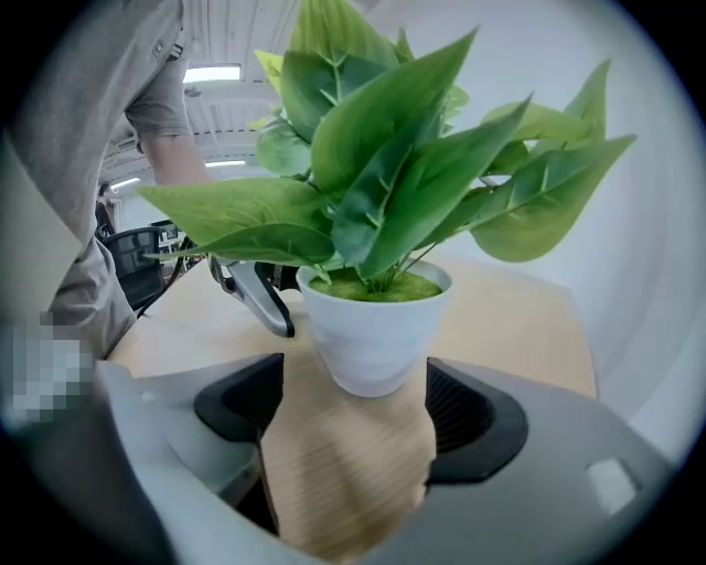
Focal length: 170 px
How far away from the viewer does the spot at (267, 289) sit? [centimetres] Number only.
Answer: 14.7
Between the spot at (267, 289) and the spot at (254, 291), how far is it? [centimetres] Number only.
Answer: 1.3
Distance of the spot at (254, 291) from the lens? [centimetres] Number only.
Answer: 14.3
